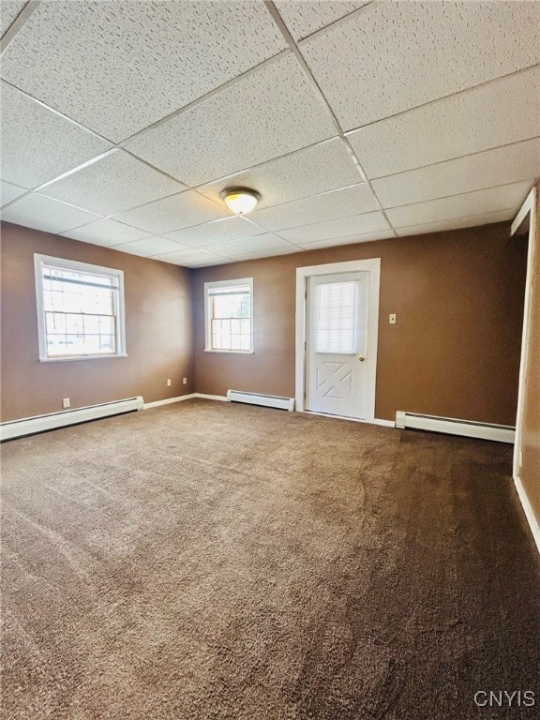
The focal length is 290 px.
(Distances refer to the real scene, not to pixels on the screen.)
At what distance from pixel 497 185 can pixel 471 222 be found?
917 mm

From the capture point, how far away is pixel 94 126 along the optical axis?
67.3 inches

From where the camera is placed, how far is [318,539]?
182cm

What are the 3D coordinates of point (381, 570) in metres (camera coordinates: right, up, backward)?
(0.59, -1.13, -1.57)

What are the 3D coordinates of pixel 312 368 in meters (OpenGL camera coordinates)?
(0.66, -0.14, -4.57)

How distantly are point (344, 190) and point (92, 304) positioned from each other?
12.1ft

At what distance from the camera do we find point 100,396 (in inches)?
169

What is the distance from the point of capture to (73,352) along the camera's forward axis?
4.06 meters

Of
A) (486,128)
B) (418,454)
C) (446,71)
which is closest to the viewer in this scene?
(446,71)

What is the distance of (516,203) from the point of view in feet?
8.97

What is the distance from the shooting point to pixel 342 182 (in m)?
2.37

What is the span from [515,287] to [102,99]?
3.94 m

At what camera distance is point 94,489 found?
2.38 metres

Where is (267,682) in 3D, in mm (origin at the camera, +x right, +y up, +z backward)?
(-8, -1160, -1059)

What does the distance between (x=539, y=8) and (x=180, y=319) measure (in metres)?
5.16

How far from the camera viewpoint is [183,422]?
4.19 metres

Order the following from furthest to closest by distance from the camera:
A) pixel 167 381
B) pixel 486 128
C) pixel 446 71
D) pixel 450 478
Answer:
pixel 167 381, pixel 450 478, pixel 486 128, pixel 446 71

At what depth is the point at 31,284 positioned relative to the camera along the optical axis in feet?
11.6

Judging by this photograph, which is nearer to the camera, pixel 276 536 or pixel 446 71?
pixel 446 71

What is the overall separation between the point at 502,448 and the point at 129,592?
11.9 feet

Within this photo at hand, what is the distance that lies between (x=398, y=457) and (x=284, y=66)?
3.10m

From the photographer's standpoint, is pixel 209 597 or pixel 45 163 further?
pixel 45 163

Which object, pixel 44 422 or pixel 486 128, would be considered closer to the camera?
pixel 486 128
